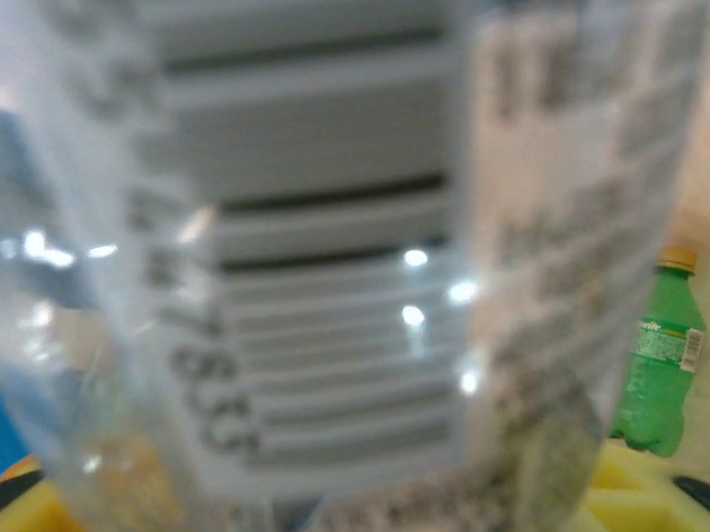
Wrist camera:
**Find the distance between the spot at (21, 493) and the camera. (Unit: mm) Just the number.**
58

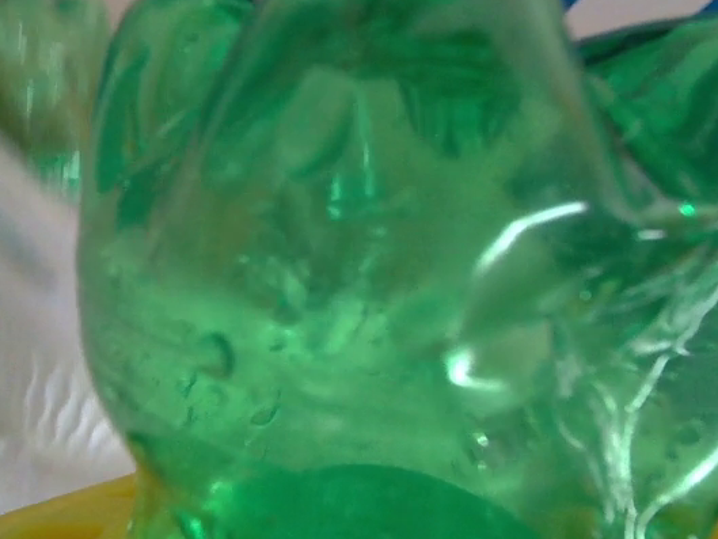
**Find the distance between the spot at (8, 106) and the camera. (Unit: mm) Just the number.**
204

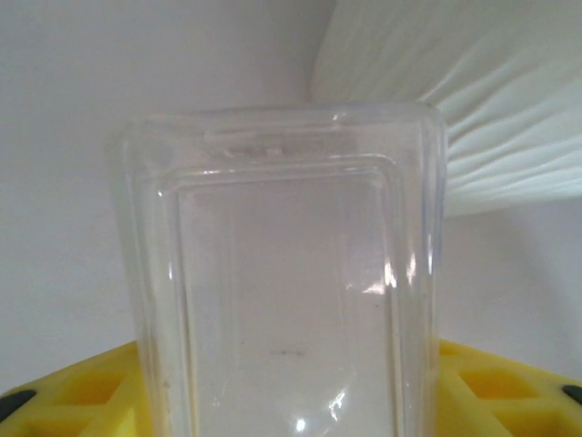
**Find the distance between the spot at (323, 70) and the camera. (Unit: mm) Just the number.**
279

